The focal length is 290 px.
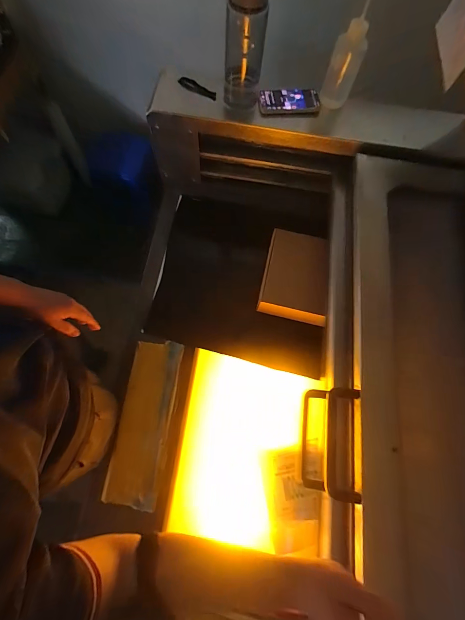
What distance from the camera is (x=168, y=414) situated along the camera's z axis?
0.78m

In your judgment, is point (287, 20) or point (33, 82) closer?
point (287, 20)

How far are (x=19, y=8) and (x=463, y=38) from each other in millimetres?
1649

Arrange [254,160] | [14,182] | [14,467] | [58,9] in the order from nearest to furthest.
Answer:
[14,467] → [254,160] → [58,9] → [14,182]

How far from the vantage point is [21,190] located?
1.70 metres

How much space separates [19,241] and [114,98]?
1063 millimetres

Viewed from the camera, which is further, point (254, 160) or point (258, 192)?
point (258, 192)

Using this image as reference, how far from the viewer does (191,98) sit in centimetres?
79.1

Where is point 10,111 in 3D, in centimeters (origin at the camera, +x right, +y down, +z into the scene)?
(-112.6, -101.0, 146.8)

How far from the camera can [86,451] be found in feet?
1.95

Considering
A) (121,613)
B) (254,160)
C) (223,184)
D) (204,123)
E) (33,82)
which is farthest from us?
(33,82)

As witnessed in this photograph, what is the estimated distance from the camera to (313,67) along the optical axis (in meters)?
1.21

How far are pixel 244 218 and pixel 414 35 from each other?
3.088ft

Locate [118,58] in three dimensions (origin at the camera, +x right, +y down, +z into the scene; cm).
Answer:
(-51.4, -113.6, 130.2)

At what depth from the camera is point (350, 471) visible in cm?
52.7

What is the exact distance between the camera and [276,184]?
945 millimetres

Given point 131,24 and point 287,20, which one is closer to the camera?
point 287,20

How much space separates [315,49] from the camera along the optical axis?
114.5 cm

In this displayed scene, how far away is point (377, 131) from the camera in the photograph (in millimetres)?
759

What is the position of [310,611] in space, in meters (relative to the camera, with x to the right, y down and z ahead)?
(0.088, 0.340, 0.322)

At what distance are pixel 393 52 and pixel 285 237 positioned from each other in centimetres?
95.0

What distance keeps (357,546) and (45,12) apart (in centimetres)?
202.9

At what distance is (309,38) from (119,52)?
822mm
